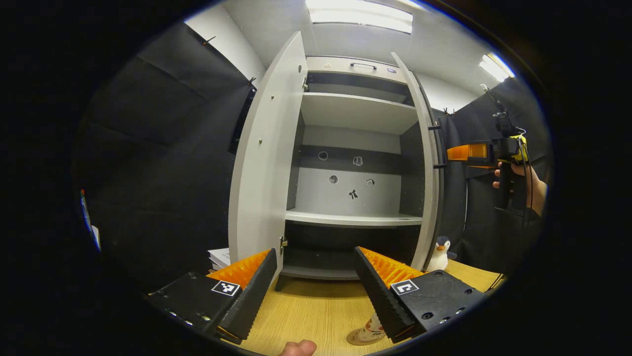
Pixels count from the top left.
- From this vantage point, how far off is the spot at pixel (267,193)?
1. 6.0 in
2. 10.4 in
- 2.
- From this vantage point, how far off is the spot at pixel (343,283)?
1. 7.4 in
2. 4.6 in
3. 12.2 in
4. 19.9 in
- 4.
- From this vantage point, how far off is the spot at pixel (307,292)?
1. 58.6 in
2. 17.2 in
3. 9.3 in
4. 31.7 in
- 2.
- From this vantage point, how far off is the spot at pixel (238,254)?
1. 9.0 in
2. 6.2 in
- 2.
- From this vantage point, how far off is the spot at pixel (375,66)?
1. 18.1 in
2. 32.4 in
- 1.
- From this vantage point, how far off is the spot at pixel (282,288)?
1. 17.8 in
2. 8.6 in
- 1.
